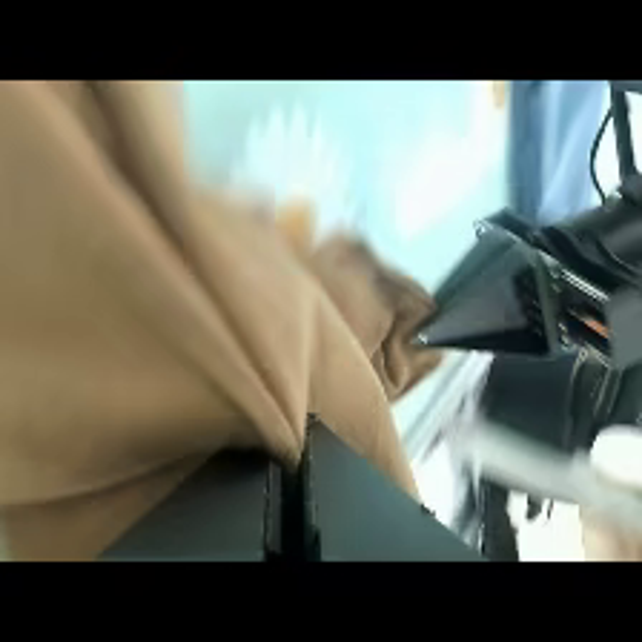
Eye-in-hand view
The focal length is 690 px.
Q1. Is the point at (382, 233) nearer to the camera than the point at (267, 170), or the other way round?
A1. the point at (267, 170)

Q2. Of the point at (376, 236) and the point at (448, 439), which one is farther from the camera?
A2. the point at (448, 439)

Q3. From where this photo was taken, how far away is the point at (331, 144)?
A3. 40.3 cm

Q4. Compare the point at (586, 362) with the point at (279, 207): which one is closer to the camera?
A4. the point at (279, 207)

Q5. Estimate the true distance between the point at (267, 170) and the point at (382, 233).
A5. 13.2 cm

